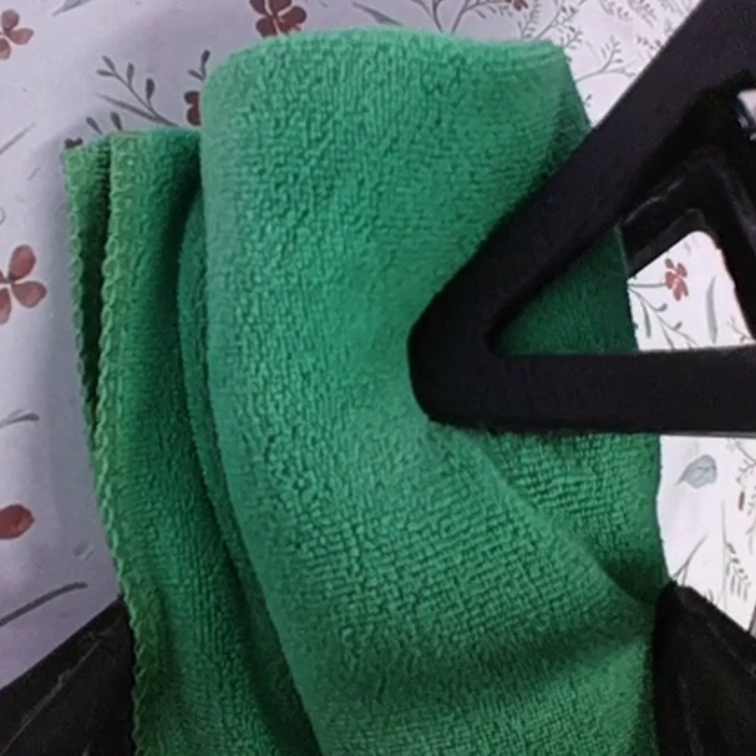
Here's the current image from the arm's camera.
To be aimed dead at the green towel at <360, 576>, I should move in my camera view up.
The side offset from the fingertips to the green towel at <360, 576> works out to 0.6 cm to the left.
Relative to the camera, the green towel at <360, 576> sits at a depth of 7.3 cm.
